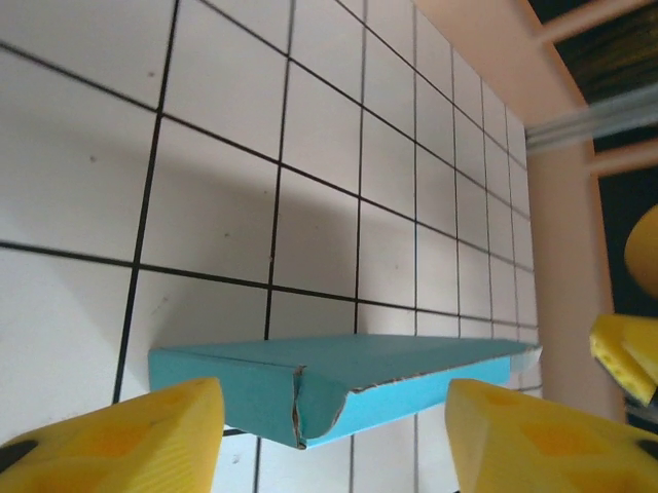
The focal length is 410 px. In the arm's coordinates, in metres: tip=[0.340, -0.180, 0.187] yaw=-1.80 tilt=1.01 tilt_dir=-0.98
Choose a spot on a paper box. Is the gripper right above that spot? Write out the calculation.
Paper box: at (295, 392)
Where the gripper would land: (81, 361)
Gap right in the image ≈ 0.037 m
Gap up in the image ≈ -0.008 m
Image right, in the arm's axes = (cos(yaw), sin(yaw)) = (cos(-1.80), sin(-1.80)) = (-0.227, -0.974)
Image up, in the arm's axes = (-sin(yaw), cos(yaw)) = (0.974, -0.227)
Move = gap right * image right + gap up * image up = 0.037 * (-0.227, -0.974) + (-0.008) * (0.974, -0.227) = (-0.016, -0.034) m
New position = tip + move = (0.340, -0.180) + (-0.016, -0.034) = (0.324, -0.214) m
Length of the move = sqrt((-0.016)^2 + (-0.034)^2) = 0.038 m
Lined up (within 0.02 m)? 0.038 >= 0.02, so no
